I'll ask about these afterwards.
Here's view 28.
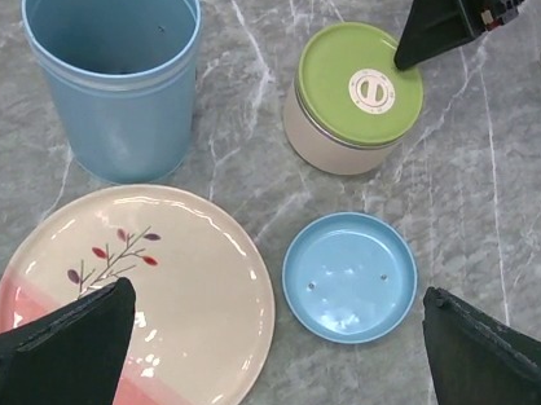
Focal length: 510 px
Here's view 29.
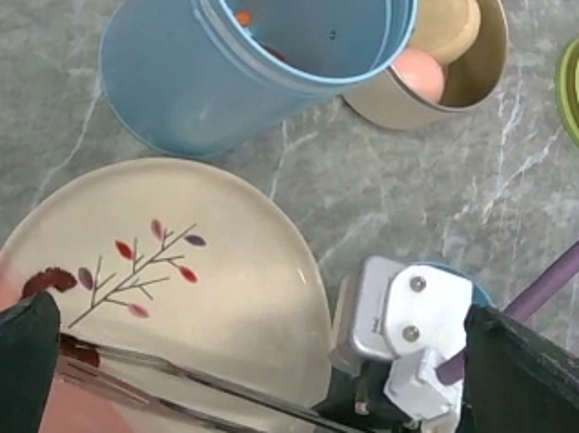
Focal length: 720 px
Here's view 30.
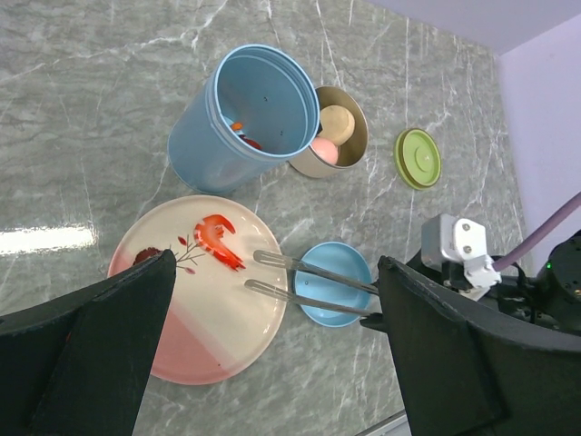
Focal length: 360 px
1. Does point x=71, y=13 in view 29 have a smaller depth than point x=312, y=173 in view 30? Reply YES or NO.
YES
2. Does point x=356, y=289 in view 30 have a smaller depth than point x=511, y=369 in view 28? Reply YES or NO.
NO
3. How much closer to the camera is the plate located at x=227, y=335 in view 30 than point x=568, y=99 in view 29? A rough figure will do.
19 centimeters
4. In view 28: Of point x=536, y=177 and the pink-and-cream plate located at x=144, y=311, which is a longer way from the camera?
Point x=536, y=177
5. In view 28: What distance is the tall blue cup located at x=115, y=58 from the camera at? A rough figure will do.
44 centimeters
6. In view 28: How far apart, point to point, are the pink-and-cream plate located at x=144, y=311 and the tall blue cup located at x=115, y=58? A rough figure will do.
21 centimeters
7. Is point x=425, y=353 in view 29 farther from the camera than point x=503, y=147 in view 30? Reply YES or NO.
NO
